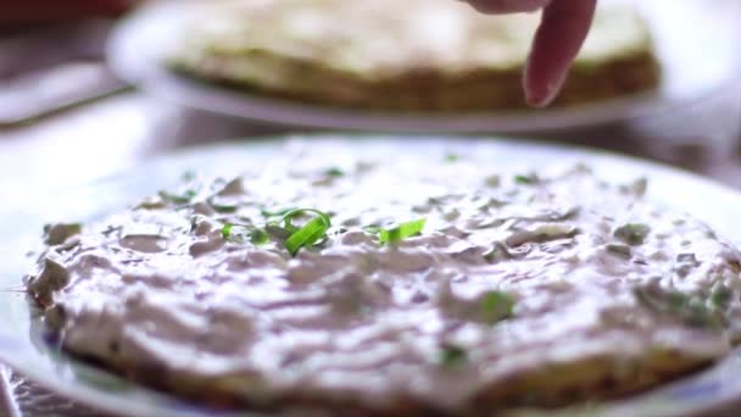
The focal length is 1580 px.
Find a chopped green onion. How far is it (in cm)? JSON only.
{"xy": [305, 231], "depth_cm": 51.5}
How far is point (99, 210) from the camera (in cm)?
59.7
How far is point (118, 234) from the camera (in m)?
0.540
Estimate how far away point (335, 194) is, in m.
0.582
